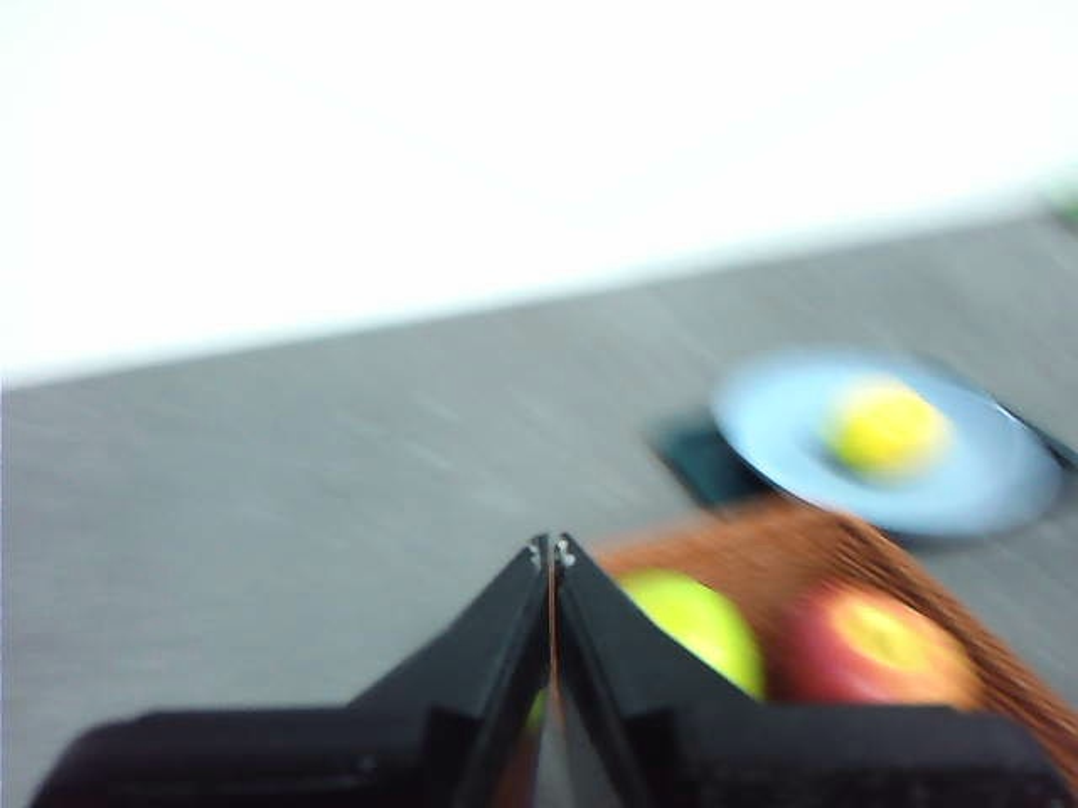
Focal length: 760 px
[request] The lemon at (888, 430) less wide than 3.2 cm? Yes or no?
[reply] No
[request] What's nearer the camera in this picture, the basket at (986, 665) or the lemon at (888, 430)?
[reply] The basket is nearer.
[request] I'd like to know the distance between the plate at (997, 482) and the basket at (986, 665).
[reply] About 225 mm apart.
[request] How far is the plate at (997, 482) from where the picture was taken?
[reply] Its depth is about 523 mm.
